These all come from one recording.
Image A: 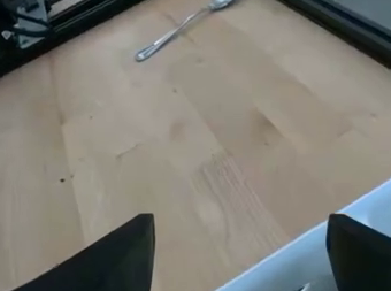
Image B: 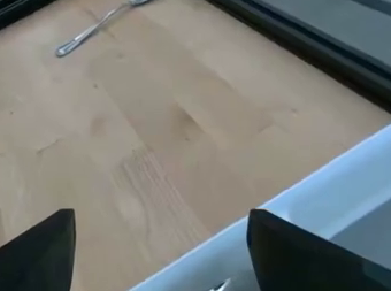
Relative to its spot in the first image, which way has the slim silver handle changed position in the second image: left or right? Left
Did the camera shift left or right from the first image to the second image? Right
